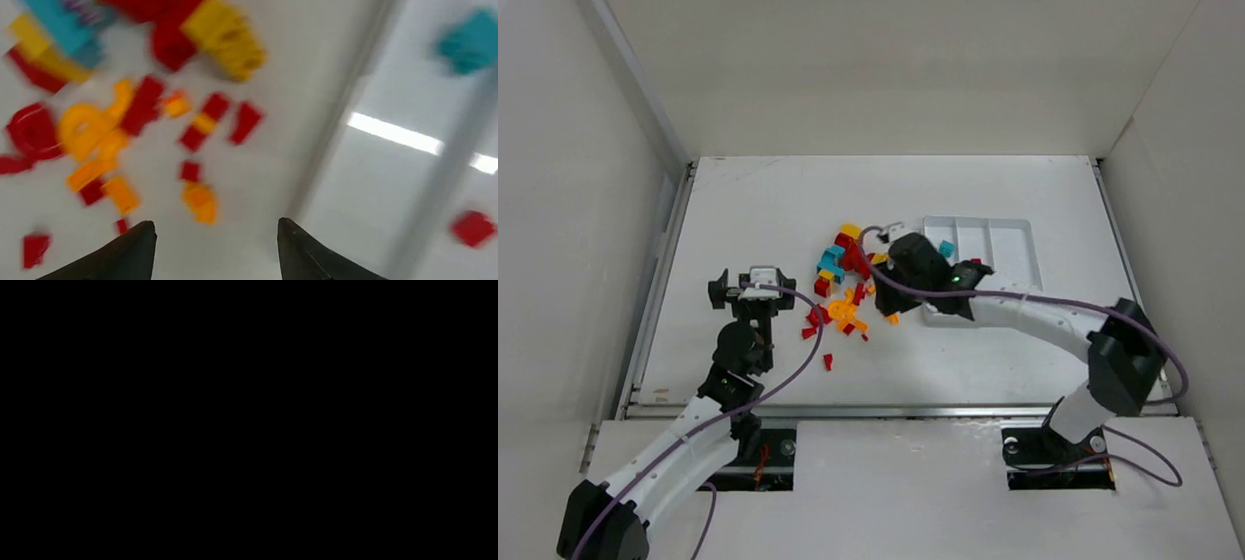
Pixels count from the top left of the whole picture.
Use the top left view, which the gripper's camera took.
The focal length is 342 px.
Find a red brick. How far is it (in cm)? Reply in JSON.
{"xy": [474, 228], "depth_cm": 22.5}
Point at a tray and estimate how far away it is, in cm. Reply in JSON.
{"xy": [356, 112], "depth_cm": 24.6}
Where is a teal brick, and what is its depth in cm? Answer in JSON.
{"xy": [474, 45], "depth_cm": 20.1}
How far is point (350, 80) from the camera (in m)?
0.251
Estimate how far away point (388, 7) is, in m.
0.238
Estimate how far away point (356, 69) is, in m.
0.249
